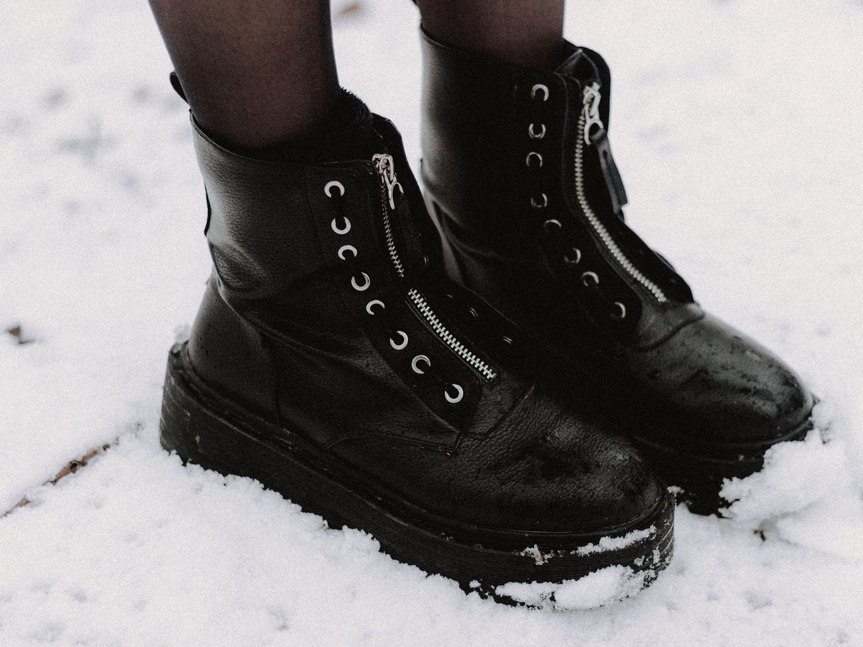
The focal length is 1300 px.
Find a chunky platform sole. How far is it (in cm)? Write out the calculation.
Location: (380, 513)
Edge pixels: (161, 419), (647, 584)
Apparent size = √((647 - 161)² + (584 - 419)²) = 513 px
Physical size ≈ 26.5 cm
Distance from the camera = focal length · physical size / apparent size = 1300 · 26.5 / 513 = 67.2 cm
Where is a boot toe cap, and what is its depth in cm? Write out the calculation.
Location: (729, 387)
Edge pixels: (656, 351), (805, 424)
Apparent size = √((805 - 656)² + (424 - 351)²) = 166 px
Physical size ≈ 8.8 cm
Distance from the camera = focal length · physical size / apparent size = 1300 · 8.8 / 166 = 68.9 cm
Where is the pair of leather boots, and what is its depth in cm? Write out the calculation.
Location: (450, 371)
Edge pixels: (210, 243), (798, 435)
Apparent size = √((798 - 210)² + (435 - 243)²) = 619 px
Physical size ≈ 31.7 cm
Distance from the camera = focal length · physical size / apparent size = 1300 · 31.7 / 619 = 66.6 cm
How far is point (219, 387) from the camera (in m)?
0.696
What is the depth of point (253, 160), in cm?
60.7
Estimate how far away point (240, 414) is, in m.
0.692
